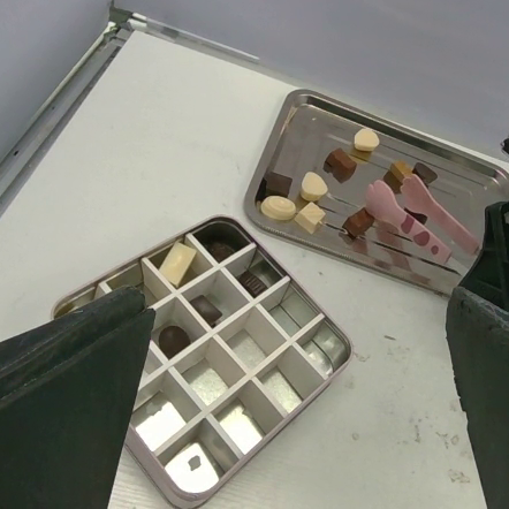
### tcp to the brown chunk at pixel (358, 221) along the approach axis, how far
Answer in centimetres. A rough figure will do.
29

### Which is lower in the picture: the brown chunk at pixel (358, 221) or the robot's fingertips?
the robot's fingertips

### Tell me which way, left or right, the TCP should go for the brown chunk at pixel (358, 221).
right

